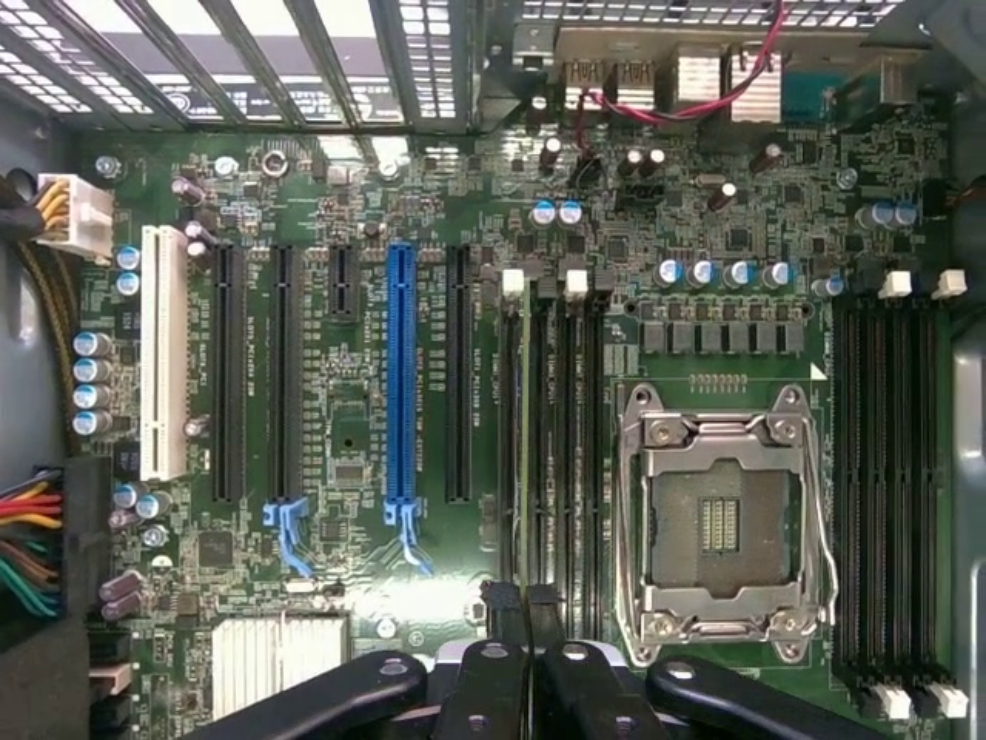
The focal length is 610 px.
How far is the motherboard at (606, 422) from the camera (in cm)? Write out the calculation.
Physical size ≈ 31.7 cm
Edges: (77, 424), (946, 422)
Apparent size = √((946 − 77)² + (424 − 422)²) = 869 px
Distance = focal length × physical size / apparent size = 610 × 31.7 / 869 = 22.3 cm
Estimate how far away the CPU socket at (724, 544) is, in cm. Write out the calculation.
Physical size ≈ 8.3 cm
Edges: (722, 412), (727, 640)
Apparent size = √((727 − 722)² + (640 − 412)²) = 228 px
Distance = focal length × physical size / apparent size = 610 × 8.3 / 228 = 22.2 cm
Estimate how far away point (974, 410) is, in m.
0.22
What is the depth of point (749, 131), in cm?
20.6
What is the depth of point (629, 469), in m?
0.22
